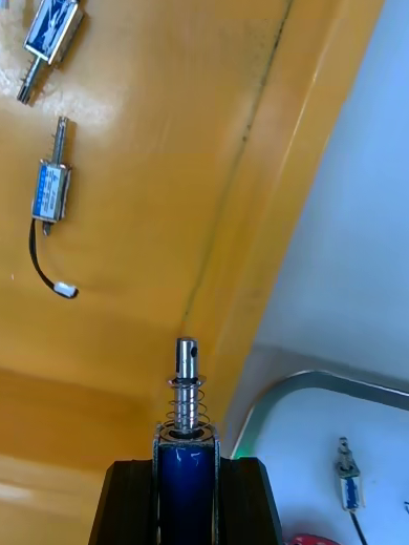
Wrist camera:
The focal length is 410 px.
1. Give me the range from the camera to the point at (27, 520). [m] Number only.
0.285
2. Who's farther from the camera here, the yellow bin located at (157, 162) or the point at (292, 312)?
point at (292, 312)
3. how about the point at (291, 265), is it farther than 0.6 m from the camera
no
